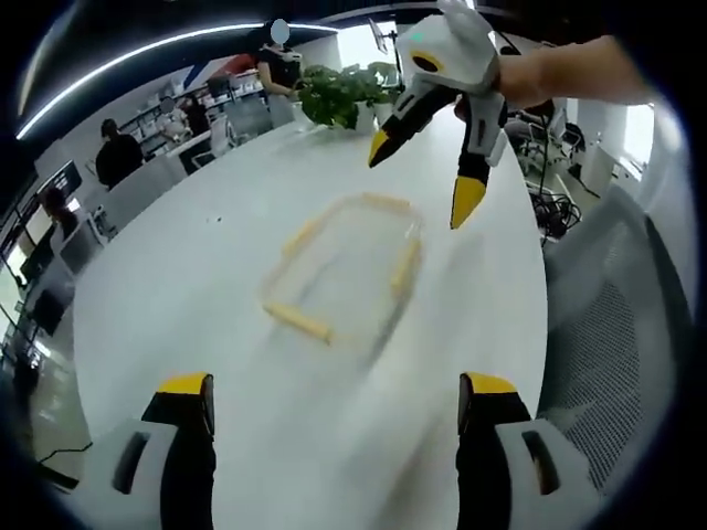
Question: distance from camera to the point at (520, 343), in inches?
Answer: 7.3 in

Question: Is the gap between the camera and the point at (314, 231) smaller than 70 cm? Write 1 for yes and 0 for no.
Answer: 1

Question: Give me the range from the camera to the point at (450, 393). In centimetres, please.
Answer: 17.2 cm

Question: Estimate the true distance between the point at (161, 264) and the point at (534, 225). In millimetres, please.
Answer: 713 mm

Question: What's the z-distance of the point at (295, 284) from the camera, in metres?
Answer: 0.285 m

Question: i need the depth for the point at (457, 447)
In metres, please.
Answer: 0.135 m

